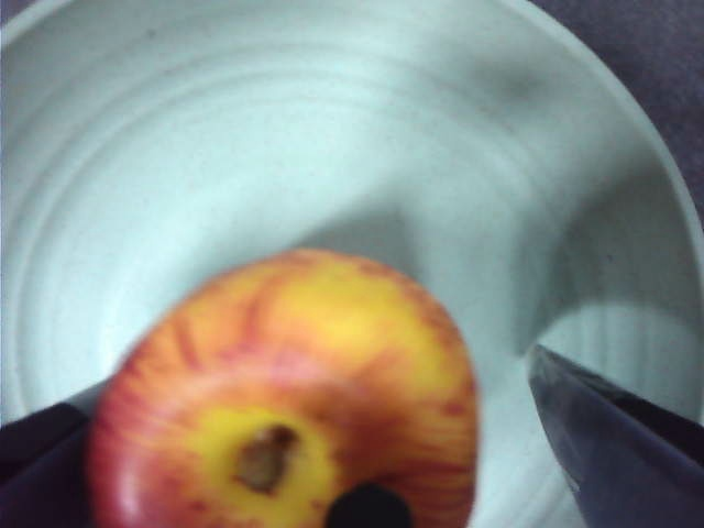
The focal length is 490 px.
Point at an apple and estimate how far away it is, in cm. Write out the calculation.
Position in the image: (309, 378)
Edges: (107, 388), (475, 388)
Apparent size = 475 - 107 = 368 px
True size: about 5.6 cm
Distance from the camera = focal length * true size / apparent size = 490 * 5.6 / 368 = 7.5 cm
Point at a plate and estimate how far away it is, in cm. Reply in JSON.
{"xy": [446, 140], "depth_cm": 12.2}
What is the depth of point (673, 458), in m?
0.06
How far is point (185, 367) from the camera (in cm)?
7.0
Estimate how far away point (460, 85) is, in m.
0.12
